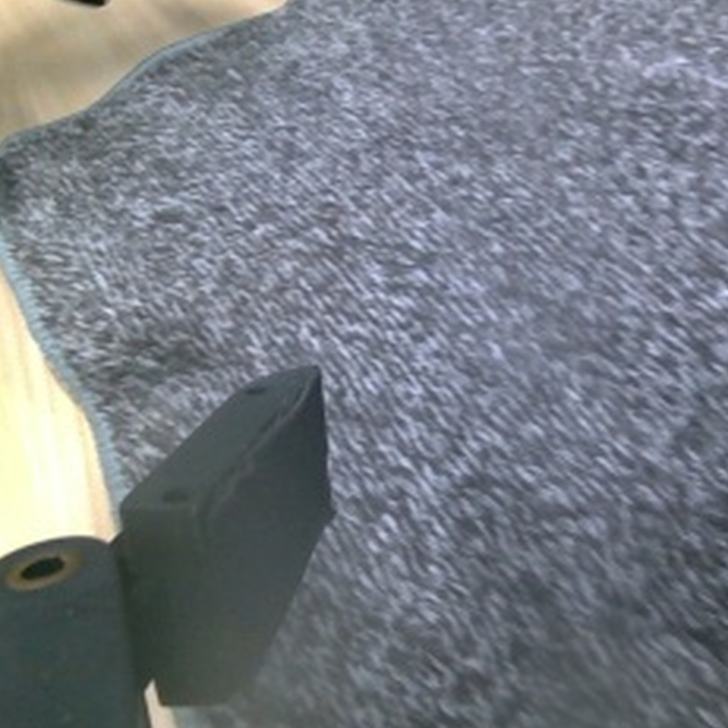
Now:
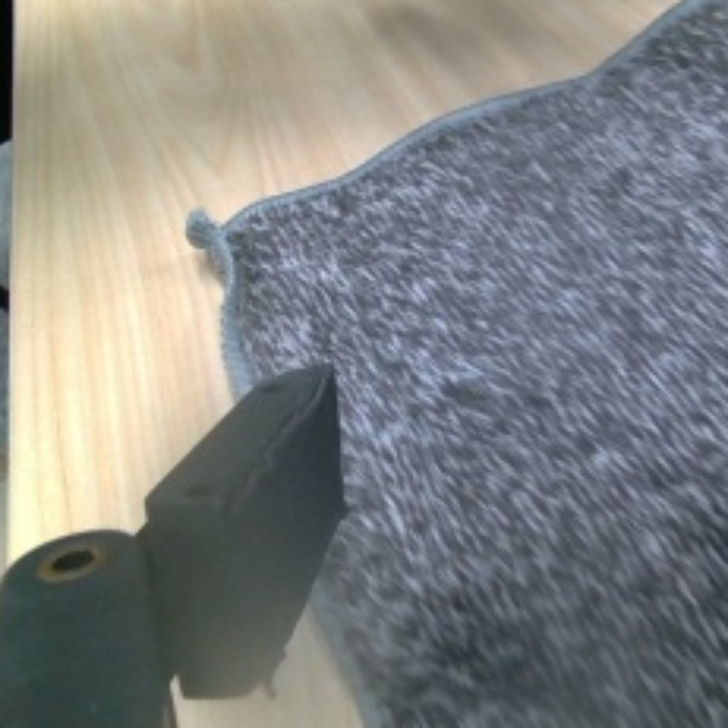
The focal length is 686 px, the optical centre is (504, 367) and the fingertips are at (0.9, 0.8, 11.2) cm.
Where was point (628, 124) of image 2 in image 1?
[302, 34]
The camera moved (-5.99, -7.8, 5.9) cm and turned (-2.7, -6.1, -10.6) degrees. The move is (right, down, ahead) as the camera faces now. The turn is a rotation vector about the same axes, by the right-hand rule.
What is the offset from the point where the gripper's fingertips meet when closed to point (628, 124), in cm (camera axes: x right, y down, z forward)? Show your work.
In image 1: (302, 34)
Lens distortion: small
With the camera's turn undone = (302, 34) rotated by (2.7, 6.1, 10.6) degrees = (442, -25)
Shift in x = 442 - 628 = -186 px
Pixels from centre = 442 - 504 = -62 px
Depth = (focal length * move right - pixels from centre * move ahead) / shift = (686 * (-5.99) - (-62) * 5.9) / (-186) = (-4109.14 - (-365.8)) / (-186) = -3743.34 / (-186) = 20.1 cm
Right of the camera = (x - centre x) * depth / focal length = (628 - 504) * 20.1 / 686 = 3.6 cm
Down from the camera = (y - centre y) * depth / focal length = (124 - 367) * 20.1 / 686 = -7.1 cm
Offset = (right, down, depth) - fingertips = (3.6, -7.1, 20.1) - (0.9, 0.8, 11.2) = (2.7, -7.9, 8.9) cm
Is that point where the fingertips would close? no
